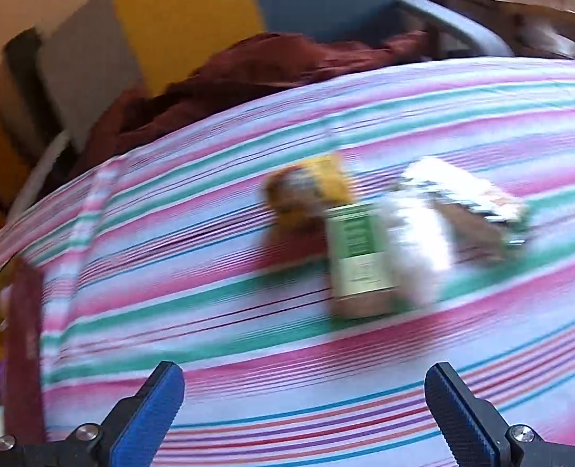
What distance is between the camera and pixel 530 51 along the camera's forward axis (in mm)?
626

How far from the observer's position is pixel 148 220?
0.33m

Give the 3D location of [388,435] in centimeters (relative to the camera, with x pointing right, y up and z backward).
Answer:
(5.4, -10.7, -14.3)

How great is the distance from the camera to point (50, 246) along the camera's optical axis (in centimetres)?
38.7

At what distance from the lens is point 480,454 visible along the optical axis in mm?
56

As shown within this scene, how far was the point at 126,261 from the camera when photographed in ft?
0.98

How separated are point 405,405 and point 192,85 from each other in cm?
56.1

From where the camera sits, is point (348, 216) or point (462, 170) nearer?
point (348, 216)

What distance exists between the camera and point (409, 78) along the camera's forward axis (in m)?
0.36

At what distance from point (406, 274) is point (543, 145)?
0.753 ft

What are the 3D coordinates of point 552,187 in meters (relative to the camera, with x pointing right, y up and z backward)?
(0.223, 0.048, -0.208)

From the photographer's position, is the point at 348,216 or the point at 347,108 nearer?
the point at 348,216

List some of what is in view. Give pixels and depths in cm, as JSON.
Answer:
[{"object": "green-labelled packet", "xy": [358, 257], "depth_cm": 18.8}, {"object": "silvery foil wrapper", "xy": [464, 205], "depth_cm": 20.2}]

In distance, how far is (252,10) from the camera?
0.74 metres

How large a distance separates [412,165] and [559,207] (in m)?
0.14

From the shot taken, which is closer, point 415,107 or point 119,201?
point 415,107

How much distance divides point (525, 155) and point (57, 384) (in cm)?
49.4

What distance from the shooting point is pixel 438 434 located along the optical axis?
134mm
